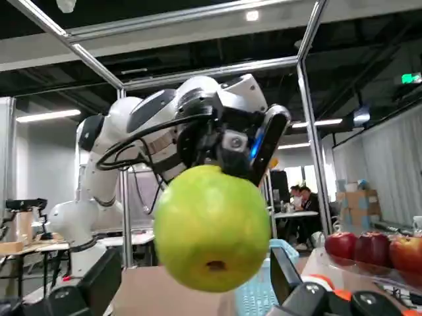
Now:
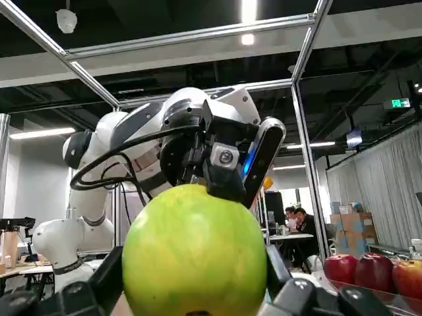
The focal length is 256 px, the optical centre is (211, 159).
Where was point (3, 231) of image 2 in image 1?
[18, 211]
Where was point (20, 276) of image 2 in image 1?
[37, 253]
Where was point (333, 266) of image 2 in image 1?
[334, 243]
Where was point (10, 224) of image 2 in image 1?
[25, 205]
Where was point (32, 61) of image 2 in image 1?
[33, 42]
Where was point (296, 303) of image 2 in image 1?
on the gripper
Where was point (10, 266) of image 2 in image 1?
[27, 244]
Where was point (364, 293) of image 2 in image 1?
on the gripper
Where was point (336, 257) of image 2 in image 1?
[337, 235]
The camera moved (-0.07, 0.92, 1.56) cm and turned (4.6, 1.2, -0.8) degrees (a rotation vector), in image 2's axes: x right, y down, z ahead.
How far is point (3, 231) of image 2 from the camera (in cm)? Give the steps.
Same point in image 1: (18, 211)
Lens distortion: small
Corrected for the turn = (18, 211) rotated by (-4.6, -1.2, 0.8) degrees = (5, 231)
Parallax in x = 5 − 3 = 2 px, too small to triangulate
Estimated depth ≈ 249.8 cm
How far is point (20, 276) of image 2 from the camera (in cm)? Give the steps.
Same point in image 1: (37, 253)
Lens distortion: small
Corrected for the turn = (37, 253) rotated by (-4.6, -1.2, 0.8) degrees = (21, 276)
Parallax in x = 21 − 20 = 1 px, too small to triangulate
Estimated depth ≈ 232.9 cm
